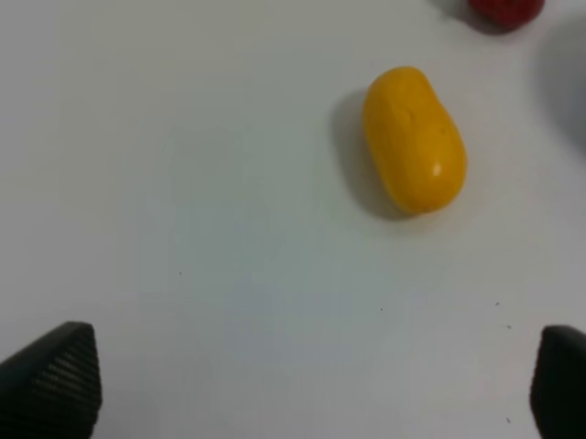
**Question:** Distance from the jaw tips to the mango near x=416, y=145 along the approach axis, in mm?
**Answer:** 246 millimeters in the pointing direction.

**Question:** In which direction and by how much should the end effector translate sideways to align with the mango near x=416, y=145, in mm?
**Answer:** Close to 74 millimeters to the right.

